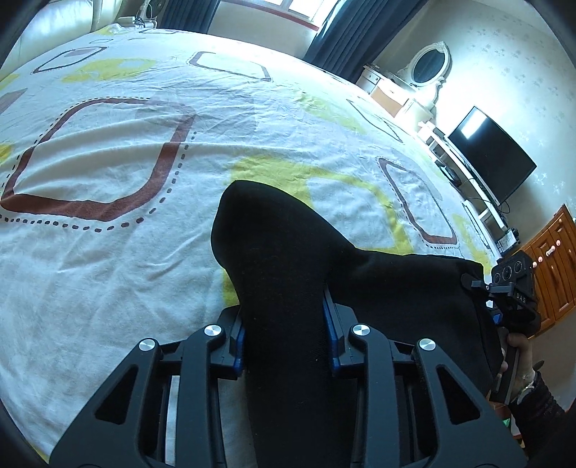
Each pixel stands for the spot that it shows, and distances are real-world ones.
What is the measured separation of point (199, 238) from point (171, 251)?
24 mm

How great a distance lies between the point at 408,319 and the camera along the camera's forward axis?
15.3 centimetres

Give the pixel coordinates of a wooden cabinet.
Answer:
[554,266]

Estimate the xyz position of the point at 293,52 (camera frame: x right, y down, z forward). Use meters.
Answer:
(0.082, -2.509, 2.333)

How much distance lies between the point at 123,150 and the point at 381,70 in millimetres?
3432

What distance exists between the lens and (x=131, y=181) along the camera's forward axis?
15.2 centimetres

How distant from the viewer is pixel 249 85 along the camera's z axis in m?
0.394

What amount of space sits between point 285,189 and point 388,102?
8.727 ft

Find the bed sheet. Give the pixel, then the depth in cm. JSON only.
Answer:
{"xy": [108, 252], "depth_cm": 11.2}

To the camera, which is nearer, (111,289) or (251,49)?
(111,289)

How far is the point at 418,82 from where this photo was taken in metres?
2.067

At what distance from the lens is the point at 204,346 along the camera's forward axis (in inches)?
2.64

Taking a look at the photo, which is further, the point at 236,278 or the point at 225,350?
the point at 236,278

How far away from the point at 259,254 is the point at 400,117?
2576 mm

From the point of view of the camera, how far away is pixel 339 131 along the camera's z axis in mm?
424

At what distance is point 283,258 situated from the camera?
11.3cm

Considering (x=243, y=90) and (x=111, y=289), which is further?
(x=243, y=90)

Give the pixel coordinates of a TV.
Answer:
(490, 155)

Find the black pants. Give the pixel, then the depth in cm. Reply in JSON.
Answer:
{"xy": [284, 274], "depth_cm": 10.8}

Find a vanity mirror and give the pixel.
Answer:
(430, 67)

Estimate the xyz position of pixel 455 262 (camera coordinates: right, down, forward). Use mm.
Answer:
(177, 31, 184)

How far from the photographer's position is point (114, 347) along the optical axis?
79mm
